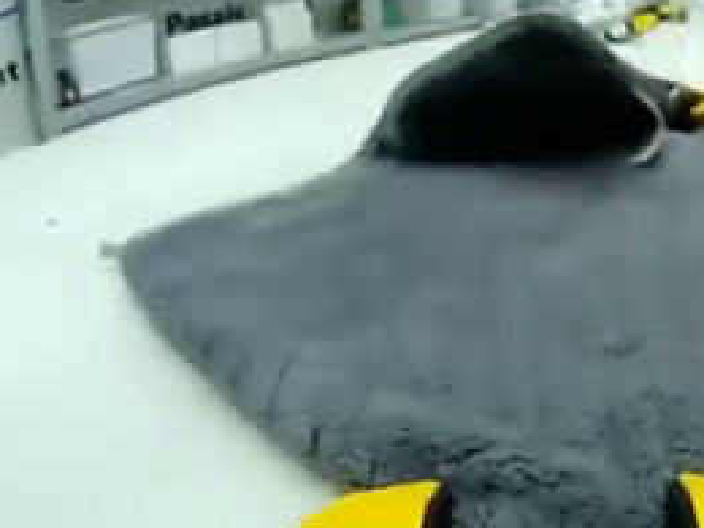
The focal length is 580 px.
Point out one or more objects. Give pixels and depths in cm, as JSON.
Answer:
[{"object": "grey towel", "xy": [594, 342], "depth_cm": 16.0}]

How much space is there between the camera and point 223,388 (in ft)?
0.612

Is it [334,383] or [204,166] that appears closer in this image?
[334,383]

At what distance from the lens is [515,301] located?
0.622ft

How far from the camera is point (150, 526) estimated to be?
5.48 inches

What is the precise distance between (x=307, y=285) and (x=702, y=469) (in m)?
0.160

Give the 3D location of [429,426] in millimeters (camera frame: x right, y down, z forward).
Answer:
(18, 42, 144)

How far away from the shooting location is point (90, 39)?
6.502 ft

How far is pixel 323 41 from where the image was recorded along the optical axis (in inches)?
99.39

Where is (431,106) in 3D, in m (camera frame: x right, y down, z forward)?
(0.043, -0.088, 0.315)

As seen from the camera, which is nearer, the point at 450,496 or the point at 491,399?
the point at 450,496

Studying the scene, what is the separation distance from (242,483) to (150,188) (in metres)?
0.345

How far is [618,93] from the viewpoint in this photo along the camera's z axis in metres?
0.277

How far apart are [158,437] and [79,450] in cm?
3.2

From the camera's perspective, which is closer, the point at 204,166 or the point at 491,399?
the point at 491,399

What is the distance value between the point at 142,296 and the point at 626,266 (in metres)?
0.208

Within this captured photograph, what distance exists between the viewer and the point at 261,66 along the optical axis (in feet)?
7.969

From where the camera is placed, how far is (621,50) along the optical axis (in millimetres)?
839
